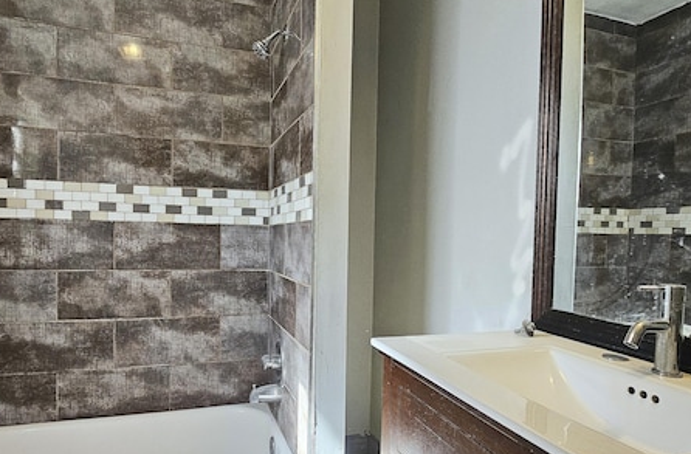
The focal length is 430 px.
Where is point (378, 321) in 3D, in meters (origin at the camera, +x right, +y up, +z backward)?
(0.17, -0.53, -2.40)

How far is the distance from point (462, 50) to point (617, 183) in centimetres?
85

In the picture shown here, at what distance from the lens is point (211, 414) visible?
204 centimetres

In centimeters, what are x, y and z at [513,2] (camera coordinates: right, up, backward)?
(54, 73, -151)

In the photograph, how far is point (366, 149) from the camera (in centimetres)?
248

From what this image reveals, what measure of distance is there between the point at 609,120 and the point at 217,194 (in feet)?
5.35

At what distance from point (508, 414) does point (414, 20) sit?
1.90 metres

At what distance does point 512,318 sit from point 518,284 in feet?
0.38

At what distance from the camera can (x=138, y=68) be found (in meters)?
2.00

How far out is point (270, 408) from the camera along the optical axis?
209cm

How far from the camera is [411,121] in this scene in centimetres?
214

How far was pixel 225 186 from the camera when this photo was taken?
216cm

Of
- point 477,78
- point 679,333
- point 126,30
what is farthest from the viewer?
point 126,30

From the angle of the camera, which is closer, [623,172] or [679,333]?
[679,333]

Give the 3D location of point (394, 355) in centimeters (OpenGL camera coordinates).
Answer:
(12, -32, -109)

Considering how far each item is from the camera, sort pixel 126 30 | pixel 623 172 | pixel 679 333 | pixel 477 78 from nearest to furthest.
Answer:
pixel 679 333 < pixel 623 172 < pixel 477 78 < pixel 126 30

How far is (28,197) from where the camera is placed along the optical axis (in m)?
1.82

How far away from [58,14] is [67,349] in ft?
5.07

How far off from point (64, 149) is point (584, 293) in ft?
6.94

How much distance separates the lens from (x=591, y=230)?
1.26 m

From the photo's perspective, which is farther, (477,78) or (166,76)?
(166,76)

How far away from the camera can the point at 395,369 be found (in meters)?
1.13

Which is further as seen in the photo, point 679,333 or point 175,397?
point 175,397
